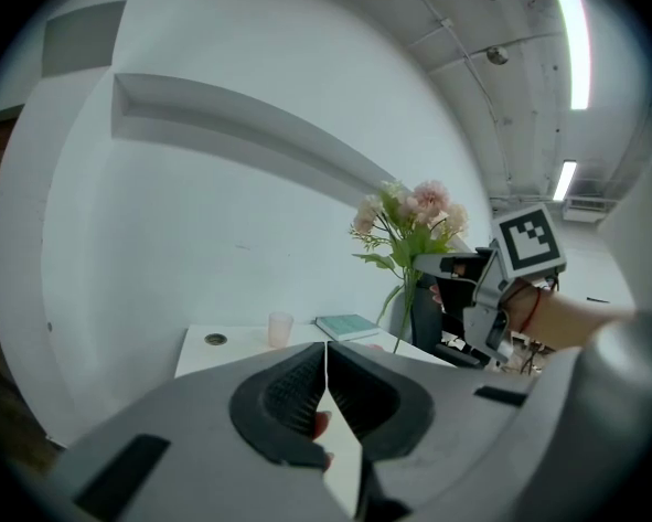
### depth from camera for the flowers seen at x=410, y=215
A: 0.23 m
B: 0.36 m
A

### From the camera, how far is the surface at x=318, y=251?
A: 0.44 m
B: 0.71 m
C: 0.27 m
B

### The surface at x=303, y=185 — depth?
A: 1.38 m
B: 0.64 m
B

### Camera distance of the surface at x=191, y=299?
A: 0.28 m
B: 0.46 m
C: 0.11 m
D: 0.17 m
B

